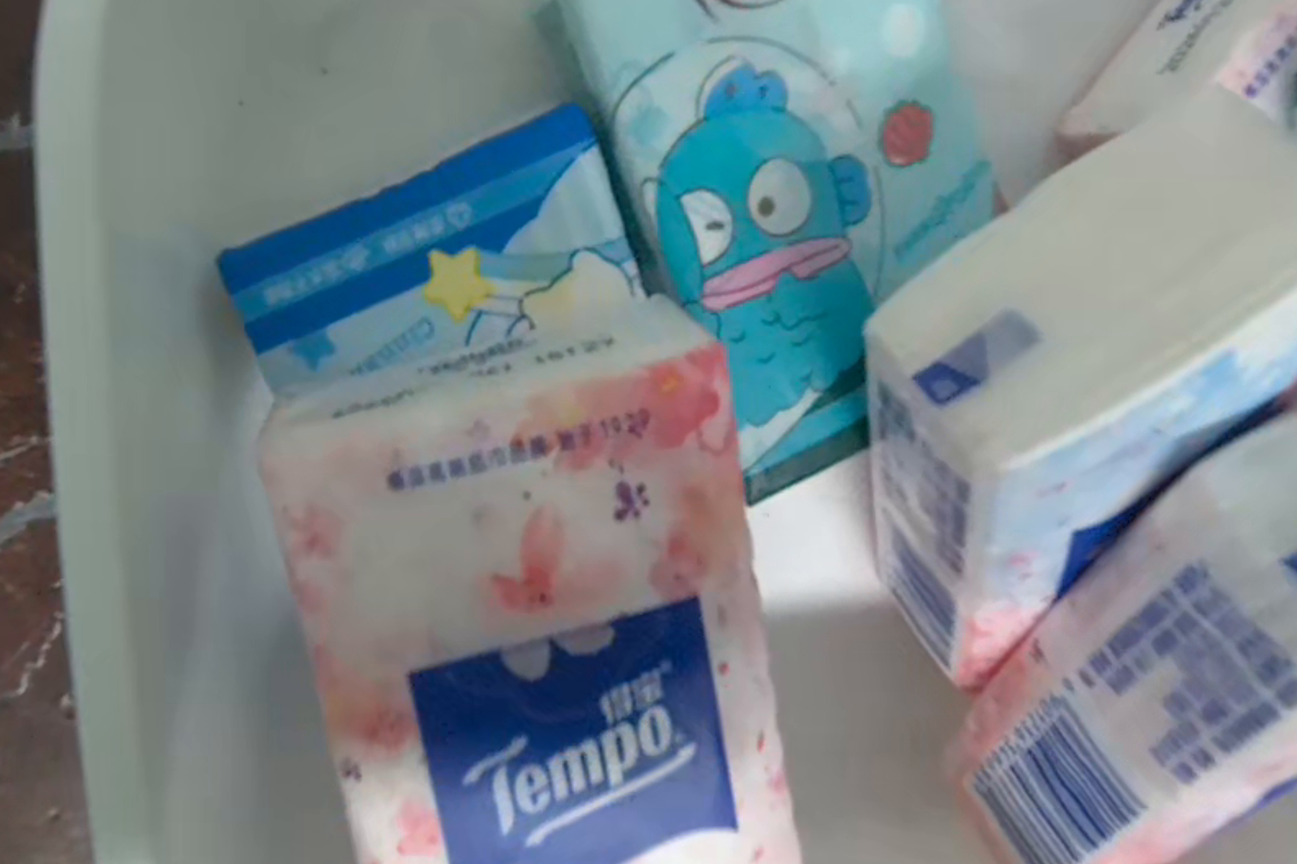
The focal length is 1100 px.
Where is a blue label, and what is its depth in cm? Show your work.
Position in the image: (582, 756)
Endpoints: (436, 800), (720, 725)
Size in pixels = √((720 - 436)² + (800 - 725)²) = 294 px
Real size ≈ 3.3 cm
Depth = focal length · real size / size in pixels = 1100 · 3.3 / 294 = 12.3 cm
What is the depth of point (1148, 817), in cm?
14.0
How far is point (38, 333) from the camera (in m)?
0.167
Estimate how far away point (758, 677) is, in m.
0.128
